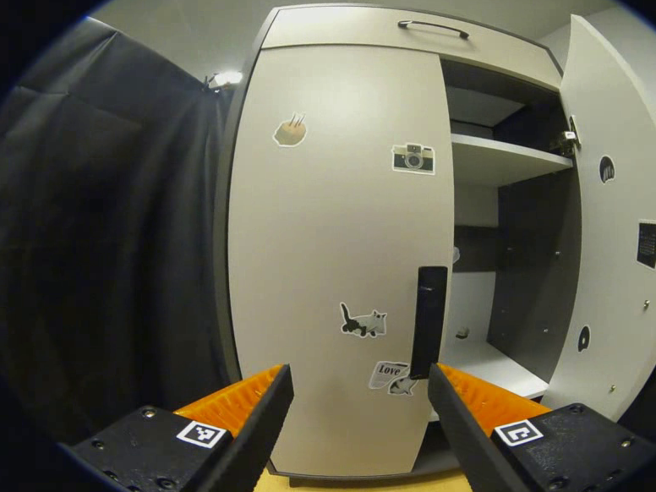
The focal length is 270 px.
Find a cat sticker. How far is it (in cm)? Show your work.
Pixel: (363, 321)
Edge pixels: (342, 318), (386, 327)
Apparent size = √((386 - 342)² + (327 - 318)²) = 45 px
Real size ≈ 5.0 cm
Depth = focal length × real size / apparent size = 270 × 5.0 / 45 = 30.0 cm
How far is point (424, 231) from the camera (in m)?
0.28
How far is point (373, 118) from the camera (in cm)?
27.0
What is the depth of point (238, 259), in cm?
26.7
